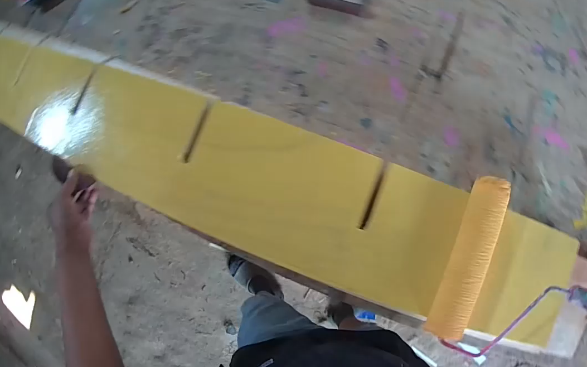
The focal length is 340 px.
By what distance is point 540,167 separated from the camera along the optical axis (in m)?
0.533

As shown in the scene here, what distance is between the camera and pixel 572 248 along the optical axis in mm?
426

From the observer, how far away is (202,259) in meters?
1.435

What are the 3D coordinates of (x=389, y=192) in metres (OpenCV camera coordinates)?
(0.138, 0.013, 0.483)

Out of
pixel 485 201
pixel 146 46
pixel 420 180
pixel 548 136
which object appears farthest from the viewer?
pixel 146 46

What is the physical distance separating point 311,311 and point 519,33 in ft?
4.107

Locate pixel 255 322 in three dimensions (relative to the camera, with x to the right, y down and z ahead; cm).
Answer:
(-9.0, 29.5, 69.2)

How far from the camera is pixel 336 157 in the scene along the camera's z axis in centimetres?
49.2

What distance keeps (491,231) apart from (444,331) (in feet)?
0.501

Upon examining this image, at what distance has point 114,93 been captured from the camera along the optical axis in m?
0.560

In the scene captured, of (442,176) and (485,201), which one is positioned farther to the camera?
(442,176)

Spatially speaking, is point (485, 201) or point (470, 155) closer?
point (485, 201)

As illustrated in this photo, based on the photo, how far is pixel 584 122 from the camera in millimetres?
533

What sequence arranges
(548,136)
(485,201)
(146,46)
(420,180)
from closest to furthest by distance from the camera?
1. (485,201)
2. (420,180)
3. (548,136)
4. (146,46)

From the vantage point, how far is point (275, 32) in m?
0.624

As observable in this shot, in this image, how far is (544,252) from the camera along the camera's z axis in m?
0.436

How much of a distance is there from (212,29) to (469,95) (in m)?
0.524

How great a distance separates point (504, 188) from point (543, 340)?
0.985 feet

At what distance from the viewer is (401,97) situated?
58.4 cm

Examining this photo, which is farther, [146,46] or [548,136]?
[146,46]

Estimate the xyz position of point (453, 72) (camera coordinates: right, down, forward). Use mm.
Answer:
(300, -217, 581)

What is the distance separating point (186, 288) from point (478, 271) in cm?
129.8

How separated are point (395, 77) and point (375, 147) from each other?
0.140m
